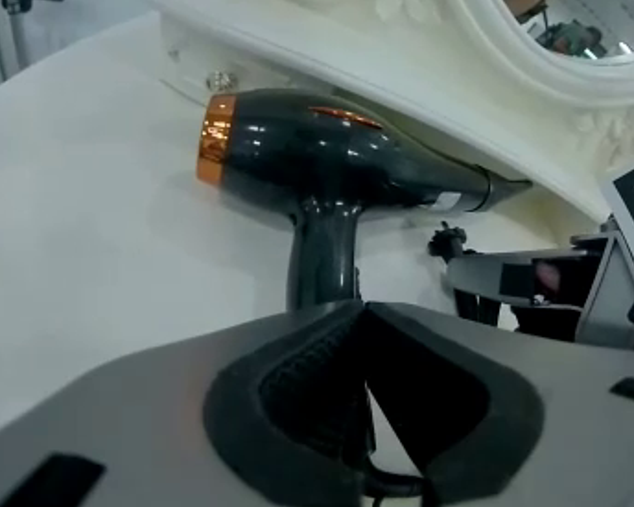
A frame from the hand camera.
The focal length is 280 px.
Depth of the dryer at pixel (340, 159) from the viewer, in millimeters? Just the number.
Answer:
148
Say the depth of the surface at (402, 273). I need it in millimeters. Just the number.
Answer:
226
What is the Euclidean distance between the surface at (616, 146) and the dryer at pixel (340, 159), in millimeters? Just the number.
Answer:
444
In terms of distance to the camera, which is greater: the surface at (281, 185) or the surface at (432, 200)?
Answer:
surface at (432, 200)
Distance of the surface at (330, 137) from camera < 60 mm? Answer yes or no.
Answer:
no
